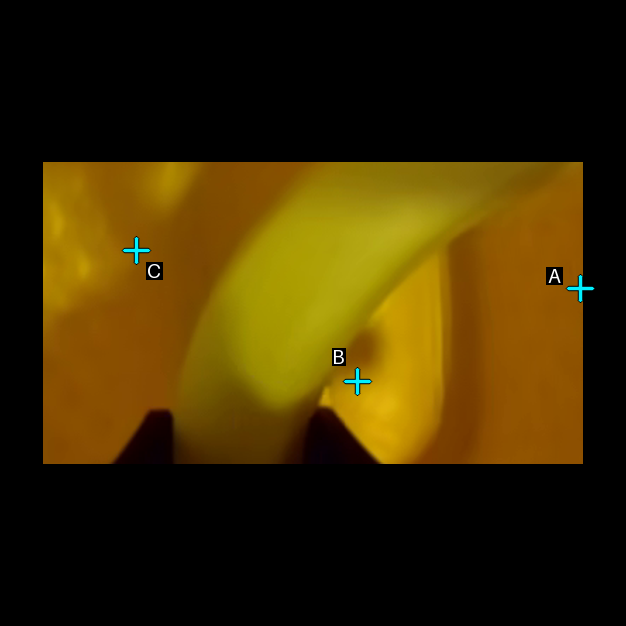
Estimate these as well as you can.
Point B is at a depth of 0.220 m.
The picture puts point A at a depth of 0.157 m.
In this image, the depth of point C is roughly 0.203 m.
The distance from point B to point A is 0.098 m.
